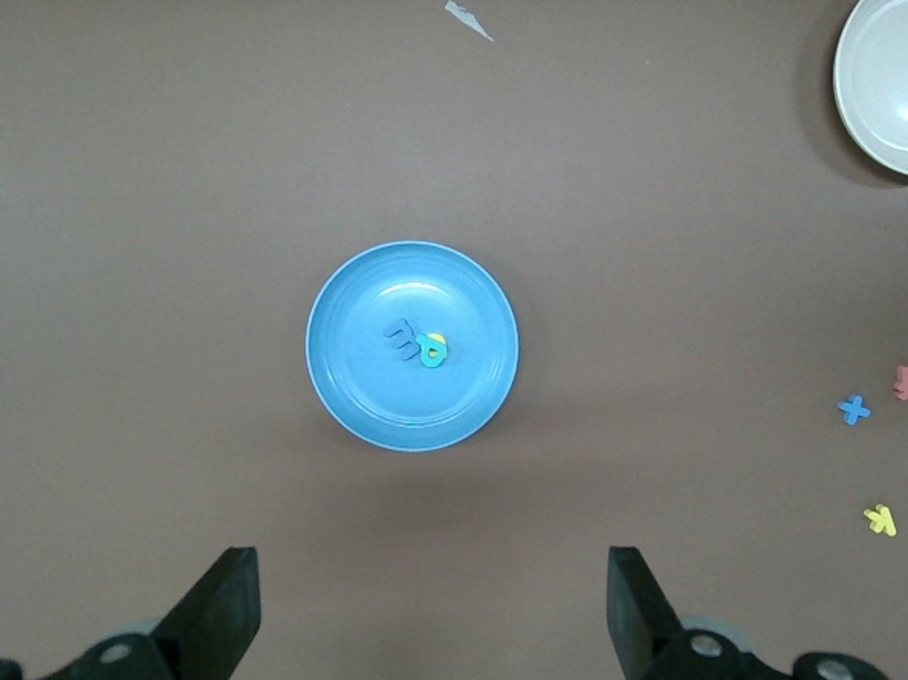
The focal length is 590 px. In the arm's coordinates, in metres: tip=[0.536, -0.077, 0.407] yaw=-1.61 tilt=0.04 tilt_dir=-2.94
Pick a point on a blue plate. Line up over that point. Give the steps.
Blue plate: at (411, 338)
Where the gripper would land: (457, 346)
Offset right in the image ≈ -0.043 m
Offset up in the image ≈ 0.009 m
Image right, in the arm's axes = (cos(yaw), sin(yaw)) = (cos(-1.61), sin(-1.61)) = (-0.039, -0.999)
Image up, in the arm's axes = (-sin(yaw), cos(yaw)) = (0.999, -0.039)
Move = offset right × image right + offset up × image up = -0.043 × (-0.039, -0.999) + 0.009 × (0.999, -0.039) = (0.011, 0.043) m
Goal = tip + move = (0.536, -0.077) + (0.011, 0.043) = (0.547, -0.034) m
Length of the move = √(0.011² + 0.043²) = 0.044 m
Lined up already (within 0.02 m)? 0.044 ≥ 0.02, so no
